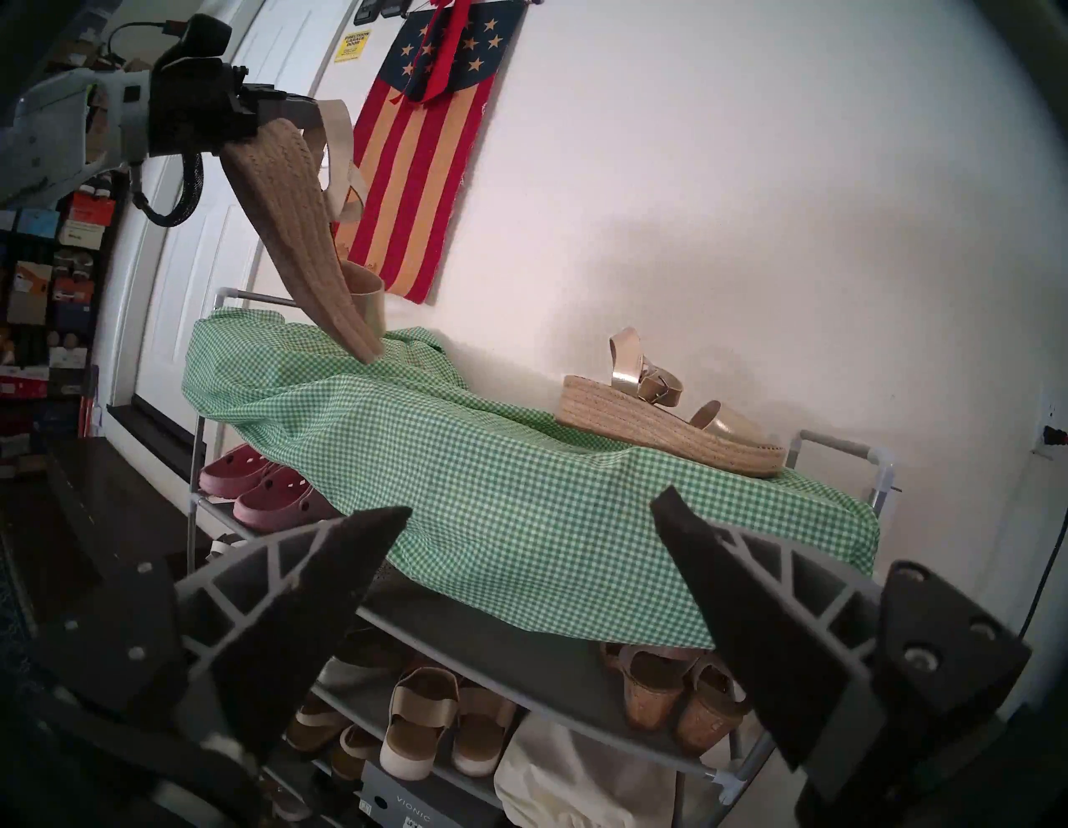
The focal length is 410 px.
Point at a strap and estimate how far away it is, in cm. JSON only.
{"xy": [476, 700], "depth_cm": 52.1}
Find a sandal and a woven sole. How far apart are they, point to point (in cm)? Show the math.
Sandal: at (424, 703), depth: about 47.5 cm
Woven sole: at (591, 406), depth: about 42.7 cm
Offset in the image plane: about 42.9 cm
Depth offset = 47.5 - 42.7 = 4.8 cm
Total distance = sqrt(offset in the image plane^2 + depth offset^2) = sqrt(42.9^2 + 4.8^2) = 43.2 cm
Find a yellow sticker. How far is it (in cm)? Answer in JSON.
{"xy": [350, 47], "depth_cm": 91.3}
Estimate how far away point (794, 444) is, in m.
0.539
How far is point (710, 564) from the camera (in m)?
0.085
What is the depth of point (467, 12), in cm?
76.4
